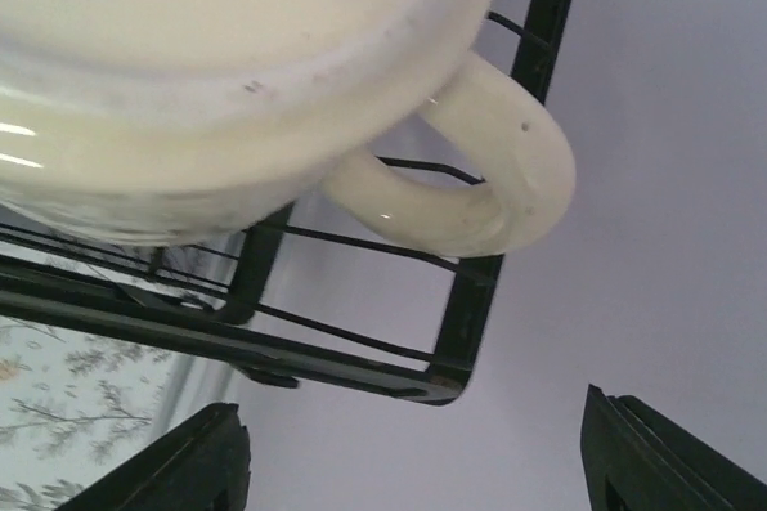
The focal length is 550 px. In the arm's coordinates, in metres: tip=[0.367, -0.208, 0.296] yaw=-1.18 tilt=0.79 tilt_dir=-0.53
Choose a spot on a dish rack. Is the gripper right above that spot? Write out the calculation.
Dish rack: pixel (44, 300)
Going straight down, the gripper lands at: (305, 376)
Offset right in the picture: about -0.053 m
Offset up in the picture: about 0.022 m
Picture right, in the arm's axes = (cos(yaw), sin(yaw)) = (cos(-1.18), sin(-1.18)) = (0.381, -0.925)
Picture up, in the arm's axes = (-sin(yaw), cos(yaw)) = (0.925, 0.381)
Move = offset right * picture right + offset up * picture up = -0.053 * (0.381, -0.925) + 0.022 * (0.925, 0.381) = (0.000, 0.057) m
Target = tip + move = (0.367, -0.208) + (0.000, 0.057) = (0.367, -0.151) m
Length of the move = sqrt(0.000^2 + 0.057^2) = 0.057 m
Lined up (within 0.02 m)? 0.057 >= 0.02, so no
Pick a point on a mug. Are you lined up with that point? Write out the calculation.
Mug: pixel (249, 58)
Going straight down, the gripper lands at: (305, 376)
Offset right in the picture: about -0.033 m
Offset up in the picture: about 0.057 m
Picture right, in the arm's axes = (cos(yaw), sin(yaw)) = (cos(-1.18), sin(-1.18)) = (0.381, -0.925)
Picture up, in the arm's axes = (-sin(yaw), cos(yaw)) = (0.925, 0.381)
Move = offset right * picture right + offset up * picture up = -0.033 * (0.381, -0.925) + 0.057 * (0.925, 0.381) = (0.040, 0.052) m
Target = tip + move = (0.367, -0.208) + (0.040, 0.052) = (0.407, -0.156) m
Length of the move = sqrt(0.040^2 + 0.052^2) = 0.066 m
Lined up (within 0.02 m)? 0.066 >= 0.02, so no
